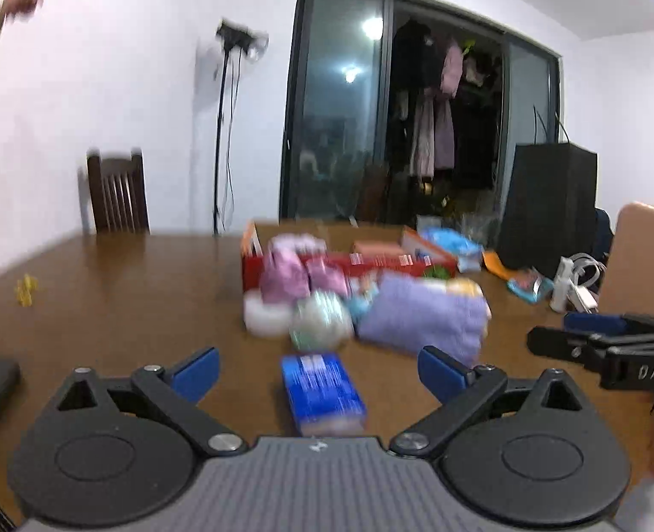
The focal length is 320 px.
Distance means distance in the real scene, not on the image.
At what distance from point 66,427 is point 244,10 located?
2.283m

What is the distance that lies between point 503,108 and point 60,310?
274.8cm

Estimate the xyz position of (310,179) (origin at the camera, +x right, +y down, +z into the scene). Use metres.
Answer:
(-0.107, -0.581, 2.101)

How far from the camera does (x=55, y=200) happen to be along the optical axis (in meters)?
0.596

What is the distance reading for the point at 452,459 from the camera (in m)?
0.051

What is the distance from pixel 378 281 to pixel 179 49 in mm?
1661

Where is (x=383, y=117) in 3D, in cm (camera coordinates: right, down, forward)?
(38.0, -99.6, 196.5)

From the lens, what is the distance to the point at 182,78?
141.2 cm

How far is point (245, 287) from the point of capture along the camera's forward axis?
1.364ft

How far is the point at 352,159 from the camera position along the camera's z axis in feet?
6.891

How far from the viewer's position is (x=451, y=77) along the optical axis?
7.348 feet

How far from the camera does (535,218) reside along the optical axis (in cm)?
60.8

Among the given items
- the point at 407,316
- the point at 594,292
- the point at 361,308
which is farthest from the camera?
the point at 594,292

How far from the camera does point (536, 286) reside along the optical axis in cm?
52.4

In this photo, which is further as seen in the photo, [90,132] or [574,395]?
[90,132]

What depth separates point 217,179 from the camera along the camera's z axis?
5.596ft

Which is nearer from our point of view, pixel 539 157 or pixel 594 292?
pixel 594 292

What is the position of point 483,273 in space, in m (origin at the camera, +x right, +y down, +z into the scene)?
(0.346, 0.016, 0.646)

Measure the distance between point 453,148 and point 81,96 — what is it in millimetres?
3162

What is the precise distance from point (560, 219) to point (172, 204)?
1.726m

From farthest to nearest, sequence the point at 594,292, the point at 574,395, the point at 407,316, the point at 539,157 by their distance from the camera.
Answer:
the point at 539,157, the point at 594,292, the point at 407,316, the point at 574,395

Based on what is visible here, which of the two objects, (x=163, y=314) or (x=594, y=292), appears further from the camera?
(x=594, y=292)

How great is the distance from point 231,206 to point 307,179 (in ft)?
1.773
